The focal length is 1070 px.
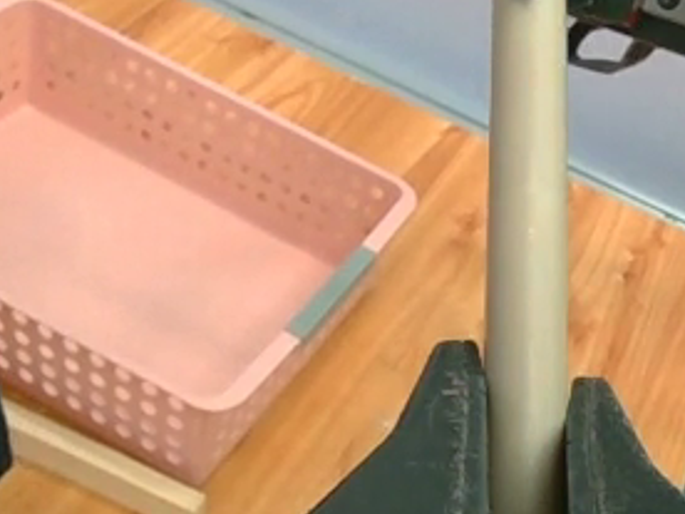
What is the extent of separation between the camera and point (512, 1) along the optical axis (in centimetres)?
13.6

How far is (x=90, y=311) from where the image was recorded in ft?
2.138

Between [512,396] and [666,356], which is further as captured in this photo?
[666,356]

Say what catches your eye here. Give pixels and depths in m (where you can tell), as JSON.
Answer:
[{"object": "hanger bar", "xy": [529, 271]}, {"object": "pink perforated basket", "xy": [147, 247], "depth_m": 0.696}]

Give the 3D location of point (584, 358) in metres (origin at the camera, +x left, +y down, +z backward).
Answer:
(-0.159, 0.067, -0.688)

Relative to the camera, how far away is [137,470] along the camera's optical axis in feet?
1.836

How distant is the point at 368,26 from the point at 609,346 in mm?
395

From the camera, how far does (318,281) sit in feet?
2.289

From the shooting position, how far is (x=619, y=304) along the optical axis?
73.0 centimetres

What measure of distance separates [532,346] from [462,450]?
2.0 cm

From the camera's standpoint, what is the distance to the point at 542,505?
0.115m

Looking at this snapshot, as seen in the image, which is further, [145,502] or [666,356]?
[666,356]

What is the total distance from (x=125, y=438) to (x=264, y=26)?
1.582 feet

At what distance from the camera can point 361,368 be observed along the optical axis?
655mm

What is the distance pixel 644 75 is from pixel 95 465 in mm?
527

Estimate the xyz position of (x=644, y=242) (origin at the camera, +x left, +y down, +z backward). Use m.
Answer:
(-0.227, -0.011, -0.781)

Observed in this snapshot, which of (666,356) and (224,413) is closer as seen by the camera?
(224,413)

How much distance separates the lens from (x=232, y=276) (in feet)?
2.261
